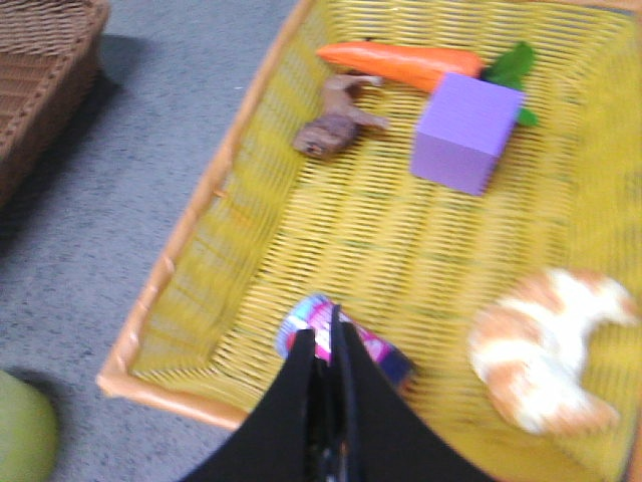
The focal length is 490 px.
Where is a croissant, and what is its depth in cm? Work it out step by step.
Position in the image: (542, 346)
Opposite edges: (532, 433), (565, 270)
Size in the image = √((565 - 532)² + (433 - 270)²) = 166 px
Real size ≈ 9.3 cm
Distance = focal length · real size / size in the image = 490 · 9.3 / 166 = 27.5 cm
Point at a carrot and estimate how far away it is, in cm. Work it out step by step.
Position in the image: (401, 62)
Opposite edges: (326, 60), (478, 73)
Size in the image = √((478 - 326)² + (73 - 60)²) = 153 px
Real size ≈ 12.9 cm
Distance = focal length · real size / size in the image = 490 · 12.9 / 153 = 41.3 cm
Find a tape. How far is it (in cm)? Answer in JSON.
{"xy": [20, 435], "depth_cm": 29.4}
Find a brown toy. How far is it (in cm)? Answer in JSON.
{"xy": [333, 123], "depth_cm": 40.4}
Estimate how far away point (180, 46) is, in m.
0.547
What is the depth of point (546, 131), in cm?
41.8
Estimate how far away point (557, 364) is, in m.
0.269
